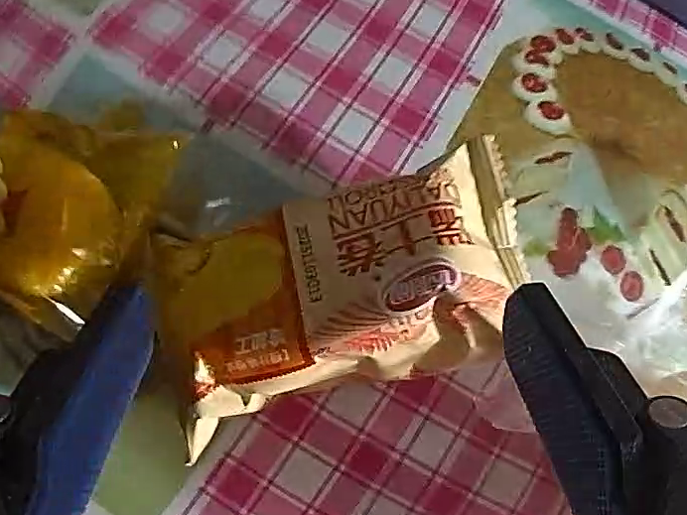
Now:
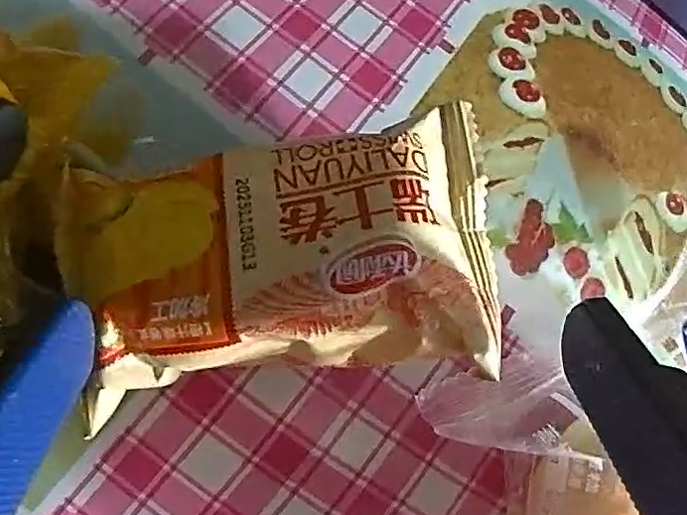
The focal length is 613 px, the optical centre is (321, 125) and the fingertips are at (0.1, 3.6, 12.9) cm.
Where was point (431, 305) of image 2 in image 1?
[473, 313]
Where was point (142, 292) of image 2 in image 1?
[226, 331]
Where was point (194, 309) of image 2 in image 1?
[272, 340]
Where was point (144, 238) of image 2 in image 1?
[222, 286]
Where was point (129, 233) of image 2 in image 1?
[209, 283]
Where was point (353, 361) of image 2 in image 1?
[416, 372]
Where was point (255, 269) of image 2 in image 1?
[321, 300]
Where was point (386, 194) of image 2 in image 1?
[425, 224]
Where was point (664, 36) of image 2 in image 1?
[675, 37]
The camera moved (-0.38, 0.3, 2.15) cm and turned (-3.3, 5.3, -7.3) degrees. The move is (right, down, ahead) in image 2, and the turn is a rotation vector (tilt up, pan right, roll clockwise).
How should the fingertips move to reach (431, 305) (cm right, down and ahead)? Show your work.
Same point in image 1: (473, 313)
Lens distortion: too large to triangulate
Estimated depth ≈ 11.5 cm
Right of the camera = (x − centre x) × depth ÷ focal length = (431 − 321) × 11.5 ÷ 613 = 2.1 cm
Down from the camera = (y − centre y) × depth ÷ focal length = (305 − 125) × 11.5 ÷ 613 = 3.4 cm
Offset = (right, down, depth) − fingertips = (2.1, 3.4, 11.5) − (0.1, 3.6, 12.9) = (2.0, -0.2, -1.4) cm
Between the fingers? maybe
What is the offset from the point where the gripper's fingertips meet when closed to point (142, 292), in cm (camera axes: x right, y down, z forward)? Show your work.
Same point in image 1: (226, 331)
Lens distortion: too large to triangulate
Estimated depth ≈ 11.6 cm
Right of the camera ≈ -3.6 cm
Down from the camera ≈ 3.4 cm
Offset = (right, down, depth) − fingertips = (-3.6, 3.4, 11.6) − (0.1, 3.6, 12.9) = (-3.7, -0.2, -1.3) cm
Between the fingers? maybe
